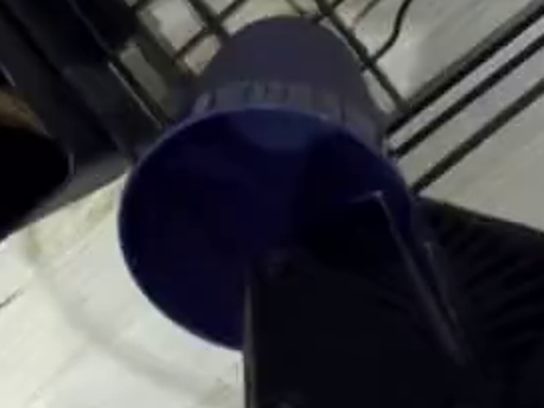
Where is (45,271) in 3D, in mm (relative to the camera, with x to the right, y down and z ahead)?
(-105, 31, 332)

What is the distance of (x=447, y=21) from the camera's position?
0.308 meters

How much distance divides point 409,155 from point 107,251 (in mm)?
141

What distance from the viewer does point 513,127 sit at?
31.1 cm

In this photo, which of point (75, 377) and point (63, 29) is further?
point (75, 377)

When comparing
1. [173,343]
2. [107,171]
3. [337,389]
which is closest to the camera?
[337,389]

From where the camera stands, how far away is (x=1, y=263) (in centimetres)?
33.3

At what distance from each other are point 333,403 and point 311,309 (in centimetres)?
2.5

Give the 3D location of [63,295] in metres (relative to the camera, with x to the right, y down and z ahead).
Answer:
(-0.096, 0.042, 0.332)

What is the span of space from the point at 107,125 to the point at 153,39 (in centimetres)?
9.4

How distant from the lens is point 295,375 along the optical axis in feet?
0.381

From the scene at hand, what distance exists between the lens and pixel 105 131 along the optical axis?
22.7 cm

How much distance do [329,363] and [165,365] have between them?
228mm

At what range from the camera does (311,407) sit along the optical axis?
0.359ft

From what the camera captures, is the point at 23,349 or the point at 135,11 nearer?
the point at 135,11

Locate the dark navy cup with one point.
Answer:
[267,177]

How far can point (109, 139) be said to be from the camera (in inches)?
8.99

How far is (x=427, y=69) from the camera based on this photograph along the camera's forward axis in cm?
31.0
